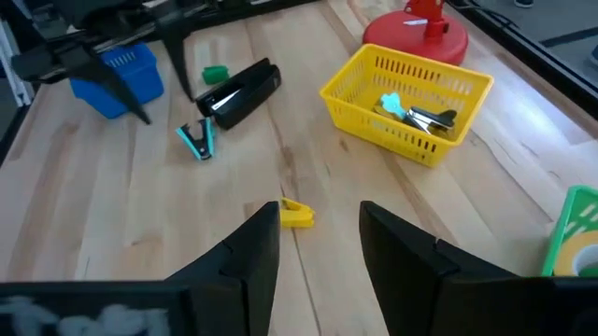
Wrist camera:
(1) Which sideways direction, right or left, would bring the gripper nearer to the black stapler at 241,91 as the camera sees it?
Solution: Left.
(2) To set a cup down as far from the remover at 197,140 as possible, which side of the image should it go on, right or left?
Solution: Right.
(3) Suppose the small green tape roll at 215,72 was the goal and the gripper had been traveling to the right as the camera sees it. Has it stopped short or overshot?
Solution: Overshot.
